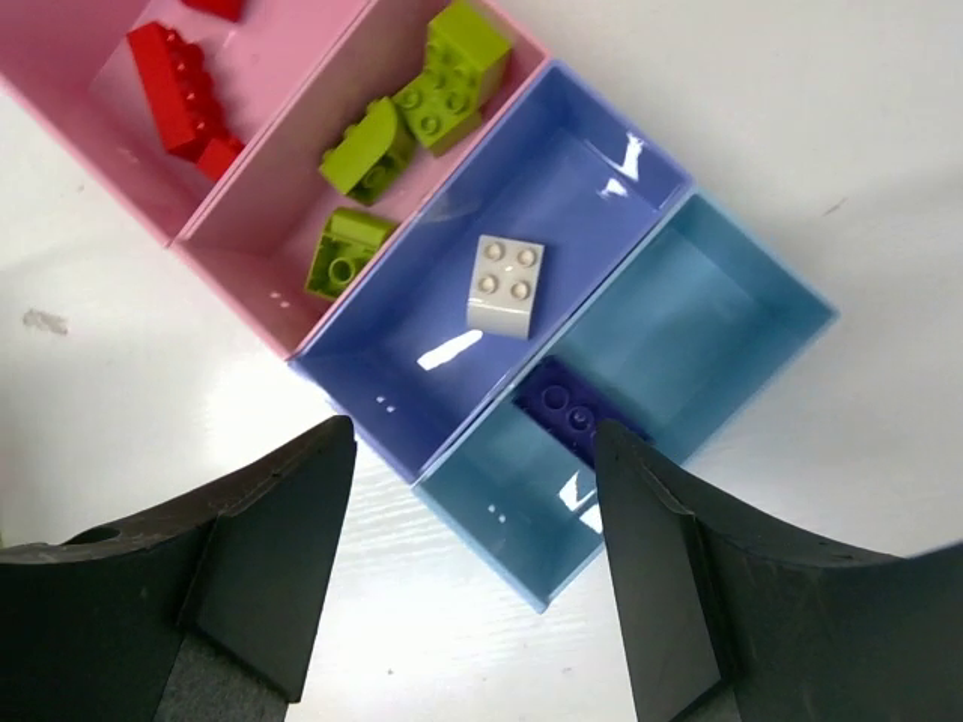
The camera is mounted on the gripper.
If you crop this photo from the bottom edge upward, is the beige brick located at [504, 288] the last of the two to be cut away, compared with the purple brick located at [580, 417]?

Yes.

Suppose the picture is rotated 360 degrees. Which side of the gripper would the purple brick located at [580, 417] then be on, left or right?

Right.

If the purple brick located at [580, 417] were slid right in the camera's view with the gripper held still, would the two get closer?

No.

